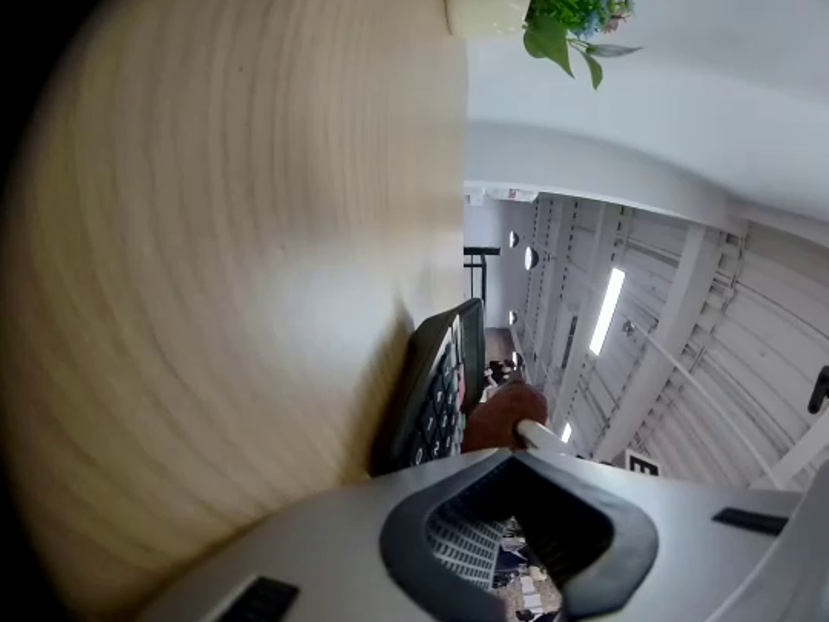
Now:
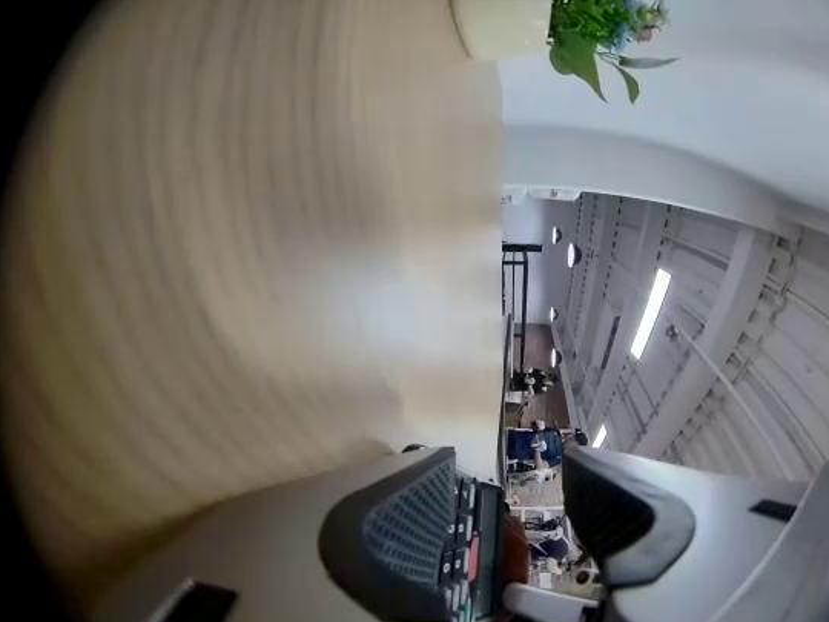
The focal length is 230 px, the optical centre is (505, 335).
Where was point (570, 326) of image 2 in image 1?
[529, 328]
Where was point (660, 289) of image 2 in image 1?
[615, 288]
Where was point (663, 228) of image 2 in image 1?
[617, 230]
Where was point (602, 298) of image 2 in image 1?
[559, 300]
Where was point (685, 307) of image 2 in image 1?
[639, 304]
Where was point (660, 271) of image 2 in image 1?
[615, 270]
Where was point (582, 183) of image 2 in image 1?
[541, 182]
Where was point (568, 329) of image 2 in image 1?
[527, 331]
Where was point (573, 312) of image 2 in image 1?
[531, 315]
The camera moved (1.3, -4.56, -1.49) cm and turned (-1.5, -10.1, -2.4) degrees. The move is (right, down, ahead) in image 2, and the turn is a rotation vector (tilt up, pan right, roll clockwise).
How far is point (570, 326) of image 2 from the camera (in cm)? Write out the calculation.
In image 1: (529, 328)
Lens distortion: small
Without the rotation = (529, 328) rotated by (1.5, 10.1, 2.4) degrees = (572, 324)
Shift in x = 572 - 570 = 2 px, too small to triangulate
Depth by eye ~ 534.5 cm
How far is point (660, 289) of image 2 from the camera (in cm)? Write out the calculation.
In image 1: (615, 288)
Lens distortion: too large to triangulate
Depth by eye ~ 223.2 cm
